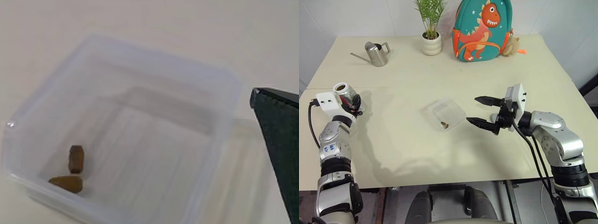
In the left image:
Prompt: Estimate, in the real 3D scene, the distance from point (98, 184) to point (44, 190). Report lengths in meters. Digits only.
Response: 0.039

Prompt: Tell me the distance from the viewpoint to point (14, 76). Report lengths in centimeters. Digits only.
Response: 31.1

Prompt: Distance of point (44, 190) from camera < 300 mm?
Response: Yes.

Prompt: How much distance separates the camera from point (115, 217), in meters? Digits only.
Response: 0.221

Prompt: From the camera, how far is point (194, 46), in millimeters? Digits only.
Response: 350

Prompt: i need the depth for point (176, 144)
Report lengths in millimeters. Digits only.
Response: 279

